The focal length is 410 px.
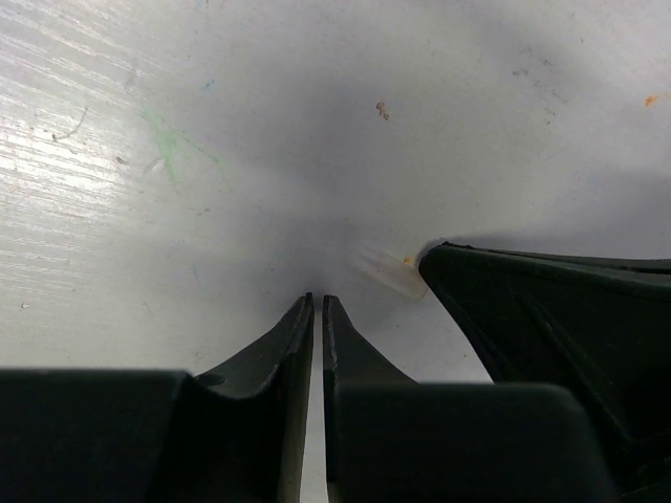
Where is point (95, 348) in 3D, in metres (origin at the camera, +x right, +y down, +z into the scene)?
(-0.080, 0.032, 0.137)

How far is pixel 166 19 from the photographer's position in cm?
10.1

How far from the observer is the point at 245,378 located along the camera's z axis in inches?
2.97

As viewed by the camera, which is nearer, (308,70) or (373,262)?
(308,70)

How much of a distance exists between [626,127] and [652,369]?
0.314 feet

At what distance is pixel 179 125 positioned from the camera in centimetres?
11.3

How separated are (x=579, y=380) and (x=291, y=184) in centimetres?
10.4

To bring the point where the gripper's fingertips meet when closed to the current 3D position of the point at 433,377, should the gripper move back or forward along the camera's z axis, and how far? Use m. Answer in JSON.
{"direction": "forward", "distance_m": 0.041}

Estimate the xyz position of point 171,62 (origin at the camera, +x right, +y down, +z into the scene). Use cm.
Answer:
(-4.2, -5.0, 10.6)

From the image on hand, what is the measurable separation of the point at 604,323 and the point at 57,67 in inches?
6.32

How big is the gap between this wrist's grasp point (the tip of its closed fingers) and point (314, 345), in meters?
0.022

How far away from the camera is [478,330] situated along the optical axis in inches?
5.50

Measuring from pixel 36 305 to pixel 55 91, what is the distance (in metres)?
0.065

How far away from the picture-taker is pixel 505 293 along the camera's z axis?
133 millimetres

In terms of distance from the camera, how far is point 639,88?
0.149 meters

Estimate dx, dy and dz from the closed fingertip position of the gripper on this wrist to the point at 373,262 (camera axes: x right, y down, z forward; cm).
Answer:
(2.1, -1.5, 0.2)

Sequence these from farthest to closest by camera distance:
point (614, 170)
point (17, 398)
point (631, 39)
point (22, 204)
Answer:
1. point (614, 170)
2. point (631, 39)
3. point (22, 204)
4. point (17, 398)

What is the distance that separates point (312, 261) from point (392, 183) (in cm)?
3.8

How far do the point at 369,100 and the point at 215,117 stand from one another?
46 millimetres

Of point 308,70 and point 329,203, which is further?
point 329,203

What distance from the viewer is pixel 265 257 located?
0.139 m

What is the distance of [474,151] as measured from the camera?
14.2cm

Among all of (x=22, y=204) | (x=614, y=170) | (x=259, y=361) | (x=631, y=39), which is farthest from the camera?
(x=614, y=170)

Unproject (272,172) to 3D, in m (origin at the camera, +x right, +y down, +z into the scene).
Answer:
(-0.019, -0.025, 0.126)

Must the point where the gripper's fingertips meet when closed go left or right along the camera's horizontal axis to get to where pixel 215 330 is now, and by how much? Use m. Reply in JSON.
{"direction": "left", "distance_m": 0.036}

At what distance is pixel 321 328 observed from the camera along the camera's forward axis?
16.0 cm

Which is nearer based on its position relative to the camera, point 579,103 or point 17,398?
point 17,398
